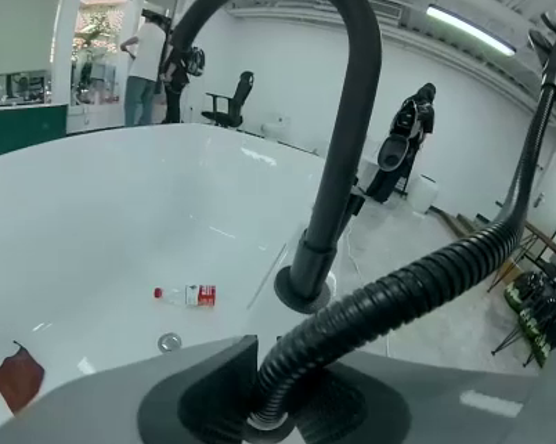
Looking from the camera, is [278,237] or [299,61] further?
[299,61]

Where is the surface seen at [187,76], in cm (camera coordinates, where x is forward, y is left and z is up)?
(255.8, 127.9, 215.0)

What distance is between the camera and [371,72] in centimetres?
12.7

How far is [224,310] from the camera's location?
0.639m

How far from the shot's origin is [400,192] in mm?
3504

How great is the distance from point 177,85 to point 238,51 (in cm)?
189.5

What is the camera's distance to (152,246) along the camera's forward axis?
740 mm

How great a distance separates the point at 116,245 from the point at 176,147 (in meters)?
0.468

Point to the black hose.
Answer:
(411, 289)

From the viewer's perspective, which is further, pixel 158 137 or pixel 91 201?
pixel 158 137

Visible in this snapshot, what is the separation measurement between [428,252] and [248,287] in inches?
75.48

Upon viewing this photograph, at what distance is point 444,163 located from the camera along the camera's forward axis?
10.113ft

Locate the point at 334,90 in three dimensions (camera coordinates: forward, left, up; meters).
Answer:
(3.342, -1.008, 2.320)

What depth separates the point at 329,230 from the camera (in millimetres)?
170

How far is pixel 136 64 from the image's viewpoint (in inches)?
77.28

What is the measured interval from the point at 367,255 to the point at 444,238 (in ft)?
5.883

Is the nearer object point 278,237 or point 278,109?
point 278,237

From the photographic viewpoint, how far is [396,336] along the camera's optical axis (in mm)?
859
